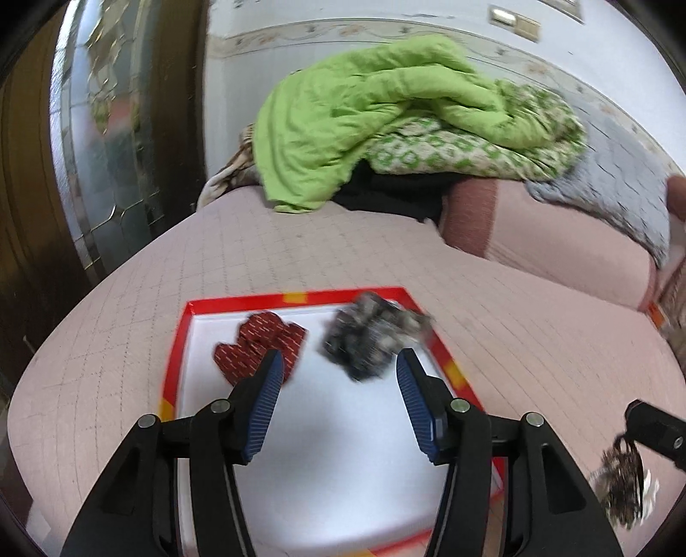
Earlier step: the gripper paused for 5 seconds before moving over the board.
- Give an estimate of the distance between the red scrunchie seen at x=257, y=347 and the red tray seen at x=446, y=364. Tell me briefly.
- Close to 182 millimetres.
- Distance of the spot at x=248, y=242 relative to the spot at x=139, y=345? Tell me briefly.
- About 253 millimetres.
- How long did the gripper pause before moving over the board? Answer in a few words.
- 5 seconds
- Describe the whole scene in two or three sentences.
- A black two-fingered gripper reaches over a white board with a red and yellow border, on which a dark red bunched fabric item and a grey one are lying. The board rests on a pale pink quilted surface, with a heap of bedding, including a bright green blanket, behind it. A decorative glass panel in a dark frame stands at the left.
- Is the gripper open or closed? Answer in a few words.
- It is open.
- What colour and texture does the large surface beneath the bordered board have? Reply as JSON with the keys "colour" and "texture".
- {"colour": "pale pink", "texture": "quilted"}
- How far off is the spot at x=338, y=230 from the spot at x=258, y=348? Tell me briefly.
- About 311 millimetres, straight-line.
